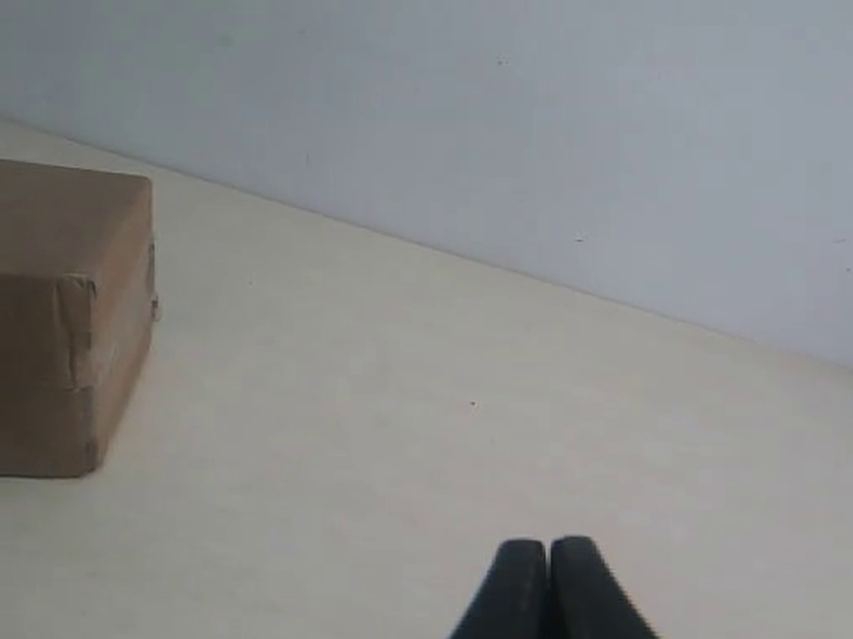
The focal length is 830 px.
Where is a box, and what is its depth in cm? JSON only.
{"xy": [69, 321], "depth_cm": 34.5}
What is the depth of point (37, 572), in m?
0.335
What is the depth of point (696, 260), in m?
0.651
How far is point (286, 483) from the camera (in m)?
0.415
